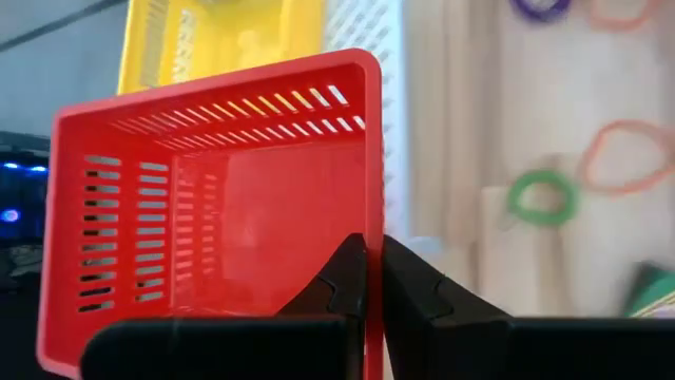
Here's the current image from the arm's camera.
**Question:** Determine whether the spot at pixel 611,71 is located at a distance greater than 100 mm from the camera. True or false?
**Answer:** true

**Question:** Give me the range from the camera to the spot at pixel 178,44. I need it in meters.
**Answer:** about 0.282 m

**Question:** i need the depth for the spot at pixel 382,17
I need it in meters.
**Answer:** about 0.223 m

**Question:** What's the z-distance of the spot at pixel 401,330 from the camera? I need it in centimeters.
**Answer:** about 7.4 cm

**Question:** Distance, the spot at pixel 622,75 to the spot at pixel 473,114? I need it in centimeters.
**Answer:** about 11.6 cm

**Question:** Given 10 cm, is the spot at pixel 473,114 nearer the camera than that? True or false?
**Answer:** false

